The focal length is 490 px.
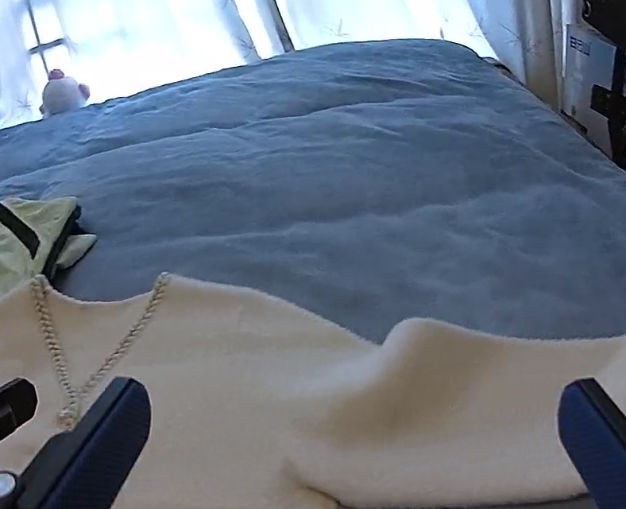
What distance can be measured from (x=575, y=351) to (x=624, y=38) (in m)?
0.81

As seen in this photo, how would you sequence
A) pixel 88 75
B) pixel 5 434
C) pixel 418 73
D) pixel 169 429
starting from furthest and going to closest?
1. pixel 88 75
2. pixel 418 73
3. pixel 169 429
4. pixel 5 434

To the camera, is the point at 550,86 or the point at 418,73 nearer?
the point at 418,73

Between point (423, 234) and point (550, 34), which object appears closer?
point (423, 234)

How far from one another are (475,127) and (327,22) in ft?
2.17

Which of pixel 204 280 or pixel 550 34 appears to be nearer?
pixel 204 280

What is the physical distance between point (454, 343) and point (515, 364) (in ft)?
0.20

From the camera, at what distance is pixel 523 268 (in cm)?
51.3

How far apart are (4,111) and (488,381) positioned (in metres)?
1.61

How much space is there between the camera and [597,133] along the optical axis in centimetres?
110.0

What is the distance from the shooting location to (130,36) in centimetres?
125.2

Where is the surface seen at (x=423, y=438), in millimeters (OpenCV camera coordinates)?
(89, 152, 374)

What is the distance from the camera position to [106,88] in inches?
53.64

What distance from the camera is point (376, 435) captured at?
38.2 centimetres

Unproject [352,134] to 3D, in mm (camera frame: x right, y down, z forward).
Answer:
(66, -205, 812)

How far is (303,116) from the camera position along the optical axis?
899mm

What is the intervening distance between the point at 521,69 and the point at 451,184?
729mm

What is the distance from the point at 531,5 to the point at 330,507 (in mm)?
1245

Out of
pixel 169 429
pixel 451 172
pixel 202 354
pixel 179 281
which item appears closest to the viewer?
pixel 169 429

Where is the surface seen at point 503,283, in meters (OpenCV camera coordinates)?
(0.208, 0.033, 0.505)

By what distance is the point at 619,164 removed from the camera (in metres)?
0.94

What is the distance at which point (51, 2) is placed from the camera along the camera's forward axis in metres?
1.19

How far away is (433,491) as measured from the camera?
1.092ft
